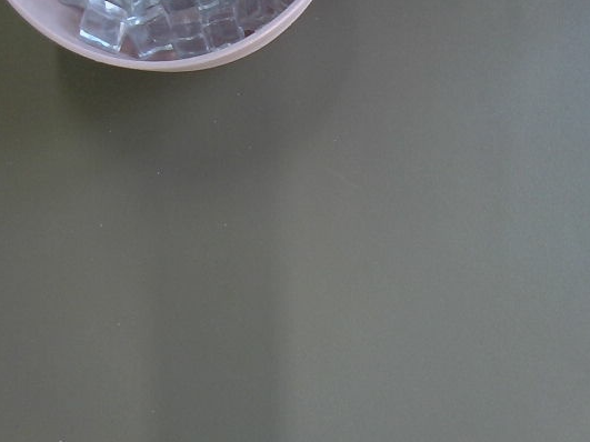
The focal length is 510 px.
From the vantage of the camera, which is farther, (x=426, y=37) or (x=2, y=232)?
(x=2, y=232)

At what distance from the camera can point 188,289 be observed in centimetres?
35.0

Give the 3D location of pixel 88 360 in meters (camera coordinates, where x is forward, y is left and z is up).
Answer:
(0.360, 0.144, -0.097)

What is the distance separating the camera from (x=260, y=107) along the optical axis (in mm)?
338

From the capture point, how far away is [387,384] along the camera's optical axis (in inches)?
13.44

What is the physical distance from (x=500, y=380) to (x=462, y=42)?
0.219 meters

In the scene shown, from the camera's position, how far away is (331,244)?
33.9 cm

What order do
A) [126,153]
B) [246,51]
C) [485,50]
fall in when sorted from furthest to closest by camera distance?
1. [126,153]
2. [485,50]
3. [246,51]

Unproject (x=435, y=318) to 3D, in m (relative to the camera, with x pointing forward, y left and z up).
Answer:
(0.336, -0.091, -0.063)

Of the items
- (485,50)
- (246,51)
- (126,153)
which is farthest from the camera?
(126,153)

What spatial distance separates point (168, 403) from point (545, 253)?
269 mm

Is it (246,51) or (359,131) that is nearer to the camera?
(246,51)

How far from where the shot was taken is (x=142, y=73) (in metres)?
0.345

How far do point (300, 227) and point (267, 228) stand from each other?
2.2 centimetres

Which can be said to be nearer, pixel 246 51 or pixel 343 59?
pixel 246 51

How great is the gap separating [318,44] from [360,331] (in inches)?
7.48

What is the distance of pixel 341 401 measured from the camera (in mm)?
345

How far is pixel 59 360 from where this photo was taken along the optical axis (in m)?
0.362

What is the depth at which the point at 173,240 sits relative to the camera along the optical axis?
1.146ft

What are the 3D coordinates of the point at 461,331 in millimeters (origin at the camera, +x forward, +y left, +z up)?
(334, -108, -72)

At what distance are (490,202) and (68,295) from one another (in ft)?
0.955

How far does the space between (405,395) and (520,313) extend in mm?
92

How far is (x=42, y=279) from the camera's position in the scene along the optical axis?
36.0 centimetres
